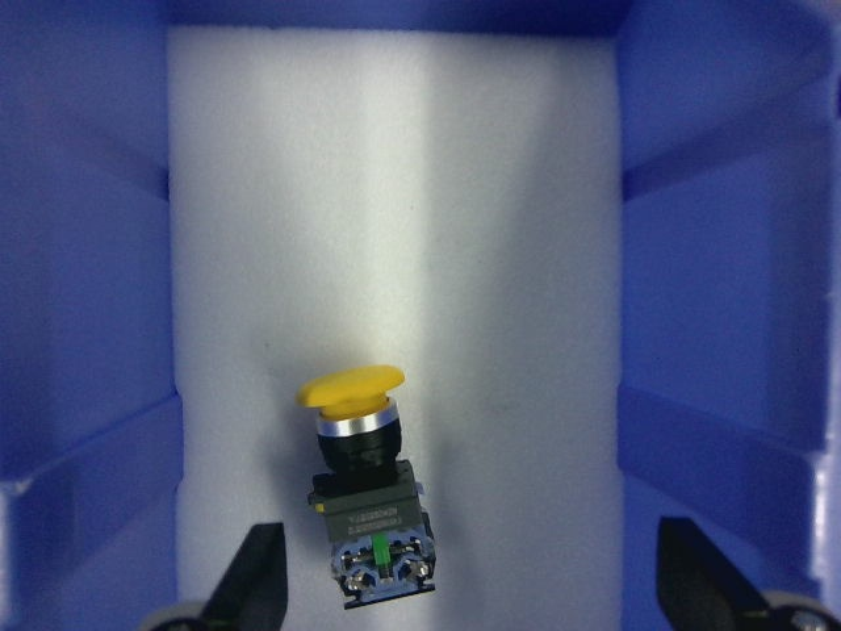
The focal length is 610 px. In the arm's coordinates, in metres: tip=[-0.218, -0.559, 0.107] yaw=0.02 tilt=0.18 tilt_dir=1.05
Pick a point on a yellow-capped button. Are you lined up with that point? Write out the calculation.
Yellow-capped button: at (351, 393)
Going straight down, the gripper lands at: (431, 464)
Offset right in the image ≈ -0.031 m
Offset up in the image ≈ 0.034 m
Image right, in the arm's axes = (cos(yaw), sin(yaw)) = (cos(0.02), sin(0.02)) = (1.000, 0.020)
Image up, in the arm's axes = (-sin(yaw), cos(yaw)) = (-0.020, 1.000)
Move = offset right × image right + offset up × image up = -0.031 × (1.000, 0.020) + 0.034 × (-0.020, 1.000) = (-0.032, 0.033) m
Goal = tip + move = (-0.218, -0.559) + (-0.032, 0.033) = (-0.250, -0.526) m
Distance to move = √((-0.032)² + 0.033²) = 0.046 m
Lined up (within 0.02 m)? 0.046 ≥ 0.02, so no
